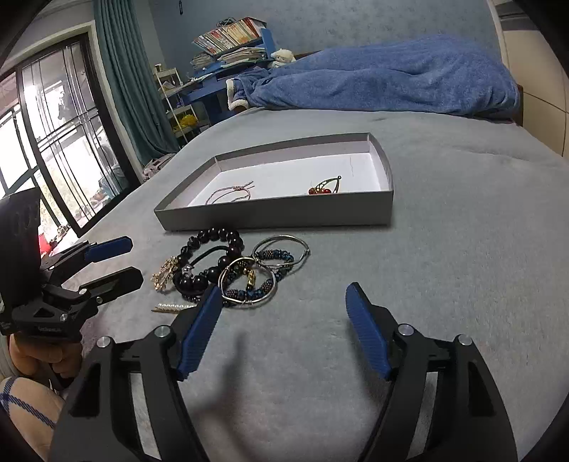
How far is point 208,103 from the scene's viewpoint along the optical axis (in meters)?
1.67

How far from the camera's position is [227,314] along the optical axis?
0.16 meters

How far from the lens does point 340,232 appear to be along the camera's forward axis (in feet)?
0.67

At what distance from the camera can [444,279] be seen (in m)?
0.13

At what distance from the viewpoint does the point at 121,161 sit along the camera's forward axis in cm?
163.1

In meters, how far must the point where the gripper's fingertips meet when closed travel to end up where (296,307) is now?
0.03

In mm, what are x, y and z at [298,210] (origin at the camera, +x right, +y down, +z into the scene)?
(15, -21, 205)

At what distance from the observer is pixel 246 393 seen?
4.18 inches

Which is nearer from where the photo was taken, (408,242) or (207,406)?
(207,406)

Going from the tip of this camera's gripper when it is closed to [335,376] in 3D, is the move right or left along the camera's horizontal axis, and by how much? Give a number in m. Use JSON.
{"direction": "right", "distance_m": 0.030}

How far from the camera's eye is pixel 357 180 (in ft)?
0.86

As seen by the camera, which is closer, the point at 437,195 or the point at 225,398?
the point at 225,398

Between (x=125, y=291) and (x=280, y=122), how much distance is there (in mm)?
722

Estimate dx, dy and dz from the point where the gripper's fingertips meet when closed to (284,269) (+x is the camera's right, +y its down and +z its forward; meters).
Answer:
(0.001, -0.007, 0.051)

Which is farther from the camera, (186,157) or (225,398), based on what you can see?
(186,157)

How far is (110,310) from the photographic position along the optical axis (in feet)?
0.60

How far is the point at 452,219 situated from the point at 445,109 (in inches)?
28.50

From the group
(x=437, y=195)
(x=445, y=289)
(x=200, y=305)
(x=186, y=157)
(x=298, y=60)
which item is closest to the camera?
(x=200, y=305)

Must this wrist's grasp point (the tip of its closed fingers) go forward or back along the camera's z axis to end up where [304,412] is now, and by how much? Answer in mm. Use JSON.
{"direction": "back", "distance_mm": 38}

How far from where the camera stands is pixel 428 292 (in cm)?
12.8

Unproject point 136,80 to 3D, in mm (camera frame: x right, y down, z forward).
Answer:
(-1339, -1406, 1304)

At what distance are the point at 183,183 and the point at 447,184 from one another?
392mm

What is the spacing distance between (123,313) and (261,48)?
1649mm

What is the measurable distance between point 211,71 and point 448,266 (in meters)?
2.00

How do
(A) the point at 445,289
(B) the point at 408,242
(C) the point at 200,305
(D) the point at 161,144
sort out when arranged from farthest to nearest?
(D) the point at 161,144 → (B) the point at 408,242 → (A) the point at 445,289 → (C) the point at 200,305

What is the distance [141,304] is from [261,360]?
0.15 meters

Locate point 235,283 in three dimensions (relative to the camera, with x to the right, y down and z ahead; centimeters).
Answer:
(-4.0, 4.4, 18.3)
